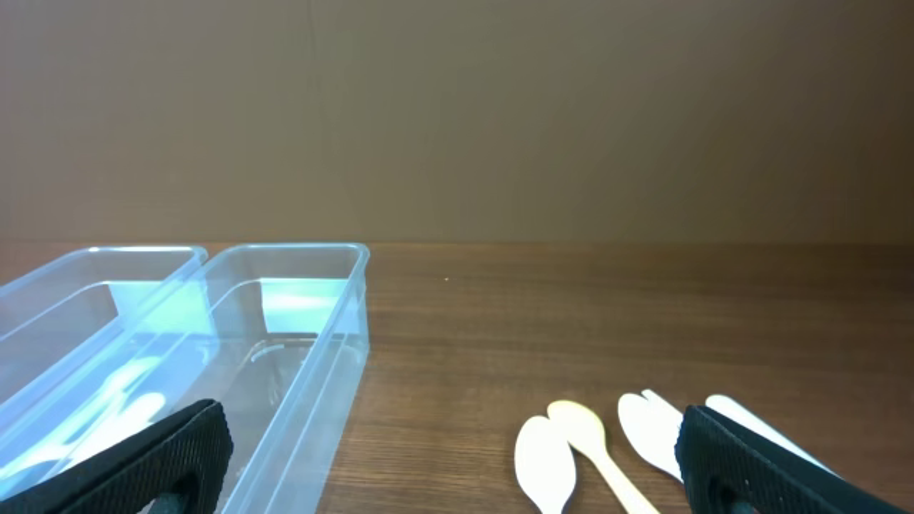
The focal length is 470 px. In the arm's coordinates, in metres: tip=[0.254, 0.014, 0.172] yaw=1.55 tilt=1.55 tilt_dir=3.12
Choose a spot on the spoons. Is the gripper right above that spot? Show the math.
Spoons: pixel (600, 443)
Spot straight below the gripper: below the picture
Error right in the picture ≈ 0.093 m
Error up in the picture ≈ 0.156 m
Picture right, in the arm's axes = (cos(yaw), sin(yaw)) = (cos(1.55), sin(1.55)) = (0.021, 1.000)
Picture up, in the arm's axes = (-sin(yaw), cos(yaw)) = (-1.000, 0.021)
Move = error right × picture right + error up × picture up = 0.093 × (0.021, 1.000) + 0.156 × (-1.000, 0.021) = (-0.154, 0.096) m
Target = tip + move = (0.254, 0.014) + (-0.154, 0.096) = (0.100, 0.110) m
Length of the move = √((-0.154)² + 0.096²) = 0.181 m
Lined up (within 0.02 m)? 0.181 ≥ 0.02, so no
